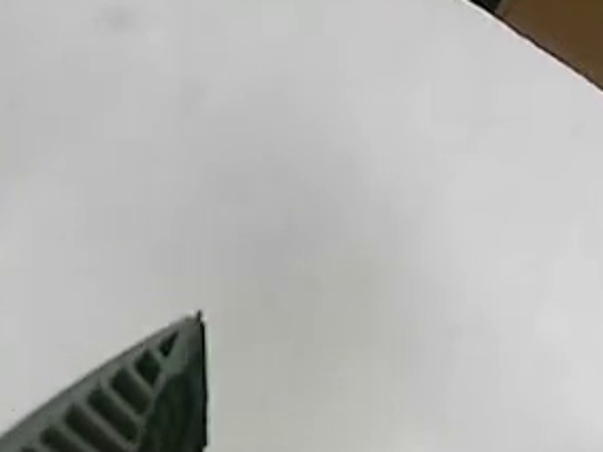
From where the picture was taken, the spot at 350,333 is about 40.7cm away.
The real-world distance between the spot at 295,143 and the spot at 86,22 is approximately 10.7cm.
The depth of the spot at 141,163 is 40.3cm.
